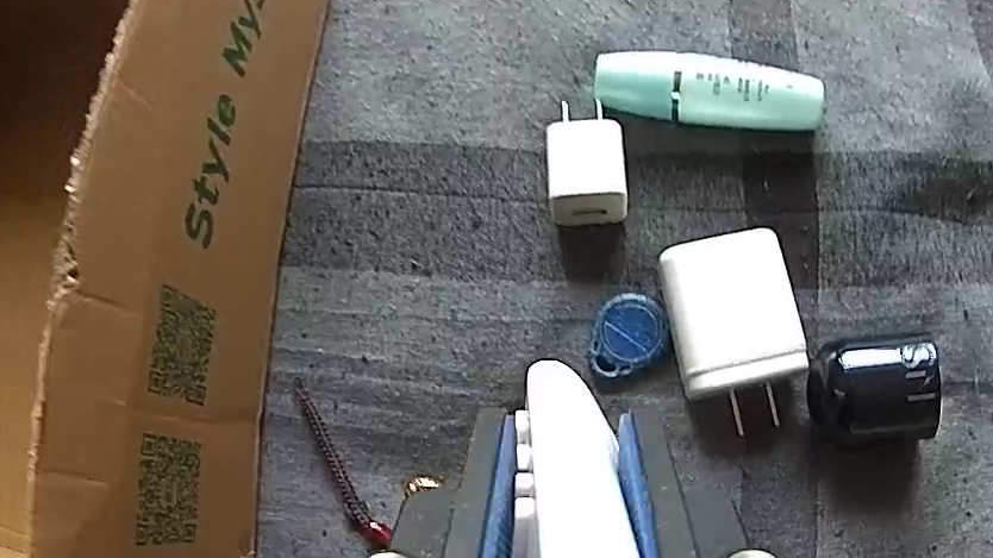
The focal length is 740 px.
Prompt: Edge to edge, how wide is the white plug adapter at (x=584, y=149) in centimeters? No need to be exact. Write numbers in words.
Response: three centimetres

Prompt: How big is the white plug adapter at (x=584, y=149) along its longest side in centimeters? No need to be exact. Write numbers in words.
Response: four centimetres

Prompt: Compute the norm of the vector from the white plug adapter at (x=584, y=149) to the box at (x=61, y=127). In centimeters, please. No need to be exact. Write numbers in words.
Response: twenty-seven centimetres

